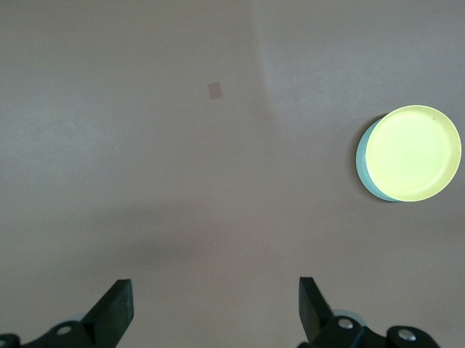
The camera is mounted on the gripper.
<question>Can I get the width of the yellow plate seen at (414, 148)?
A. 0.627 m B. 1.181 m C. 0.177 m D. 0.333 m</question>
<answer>C</answer>
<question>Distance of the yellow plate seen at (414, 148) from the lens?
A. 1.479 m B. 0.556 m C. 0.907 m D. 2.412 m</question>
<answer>B</answer>
